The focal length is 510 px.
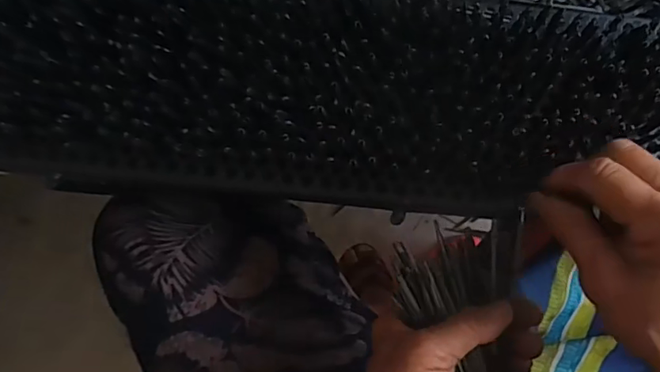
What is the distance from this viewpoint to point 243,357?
0.375 m

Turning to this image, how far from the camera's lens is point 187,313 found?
0.376 m

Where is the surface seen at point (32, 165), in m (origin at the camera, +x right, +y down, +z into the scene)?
(-0.173, -0.014, 0.354)

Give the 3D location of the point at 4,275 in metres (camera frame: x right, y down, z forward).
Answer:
(-0.564, 0.155, 1.082)

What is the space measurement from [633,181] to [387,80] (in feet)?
0.476

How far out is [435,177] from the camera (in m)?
0.316

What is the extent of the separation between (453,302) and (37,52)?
0.276m

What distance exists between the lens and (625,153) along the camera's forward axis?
22.2 cm

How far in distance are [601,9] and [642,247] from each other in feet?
0.860

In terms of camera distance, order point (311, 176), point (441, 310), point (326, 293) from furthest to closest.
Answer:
1. point (326, 293)
2. point (311, 176)
3. point (441, 310)

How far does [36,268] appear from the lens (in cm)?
106.5

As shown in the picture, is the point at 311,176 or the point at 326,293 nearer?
the point at 311,176

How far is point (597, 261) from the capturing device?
220mm

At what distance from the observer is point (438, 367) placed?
26.4 cm

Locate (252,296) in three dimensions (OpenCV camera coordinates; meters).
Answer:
(-0.049, 0.077, 0.388)

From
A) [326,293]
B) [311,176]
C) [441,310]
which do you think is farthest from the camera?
[326,293]

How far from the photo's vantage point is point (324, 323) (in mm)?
405

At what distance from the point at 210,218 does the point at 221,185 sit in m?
0.070

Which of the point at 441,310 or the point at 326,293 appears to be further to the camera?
the point at 326,293

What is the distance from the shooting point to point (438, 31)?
288mm

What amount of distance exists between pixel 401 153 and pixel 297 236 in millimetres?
182
